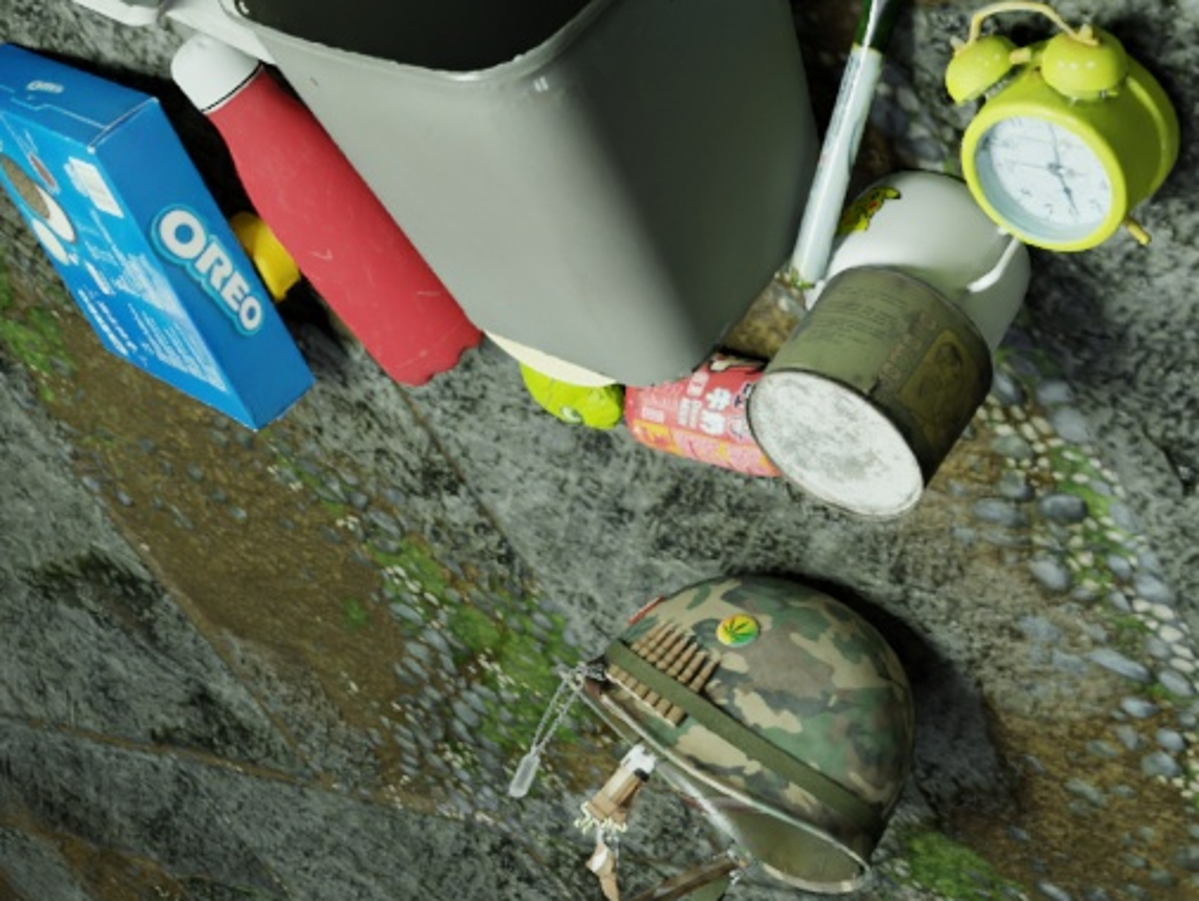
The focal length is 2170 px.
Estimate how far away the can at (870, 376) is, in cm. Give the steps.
Edges: (935, 289), (805, 493)
Physical span across the view ≈ 10.9 cm
Span in the image = √((935 − 805)² + (493 − 289)²) = 242 px
Depth = focal length × physical span / span in the image = 2170 × 10.9 / 242 = 97.7 cm
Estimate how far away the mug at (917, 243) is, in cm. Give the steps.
Edges: (847, 210), (1029, 285)
Physical span across the view ≈ 9.2 cm
Span in the image = √((1029 − 847)² + (285 − 210)²) = 197 px
Depth = focal length × physical span / span in the image = 2170 × 9.2 / 197 = 101.3 cm
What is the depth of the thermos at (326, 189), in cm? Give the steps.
Edges: (186, 39), (442, 372)
Physical span across the view ≈ 24.2 cm
Span in the image = √((442 − 186)² + (372 − 39)²) = 420 px
Depth = focal length × physical span / span in the image = 2170 × 24.2 / 420 = 125.0 cm
